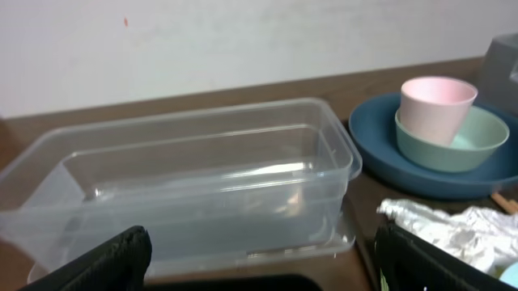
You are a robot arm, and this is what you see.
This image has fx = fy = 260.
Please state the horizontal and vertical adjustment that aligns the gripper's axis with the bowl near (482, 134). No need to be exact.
27 centimetres right, 6 centimetres down.
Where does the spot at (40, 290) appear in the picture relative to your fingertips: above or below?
Below.
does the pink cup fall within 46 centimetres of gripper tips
Yes.
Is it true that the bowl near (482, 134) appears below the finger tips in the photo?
No.
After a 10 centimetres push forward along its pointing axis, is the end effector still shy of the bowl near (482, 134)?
Yes.
